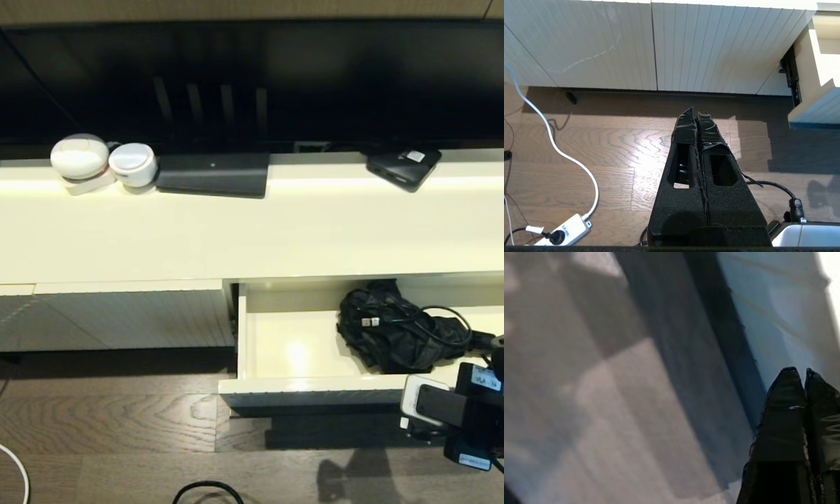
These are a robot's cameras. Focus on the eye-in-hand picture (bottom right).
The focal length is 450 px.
The actual distance between the surface at (650, 272) and the surface at (519, 429) is close to 9 inches.
The surface at (723, 298) has a depth from the camera of 20 inches.
The surface at (712, 485) lies at roughly 23 inches from the camera.
From the viewpoint of this photo, the surface at (650, 272) is 19 inches away.
The surface at (519, 429) is at a depth of 21 inches.
The z-distance from the camera to the surface at (653, 334) is 20 inches.
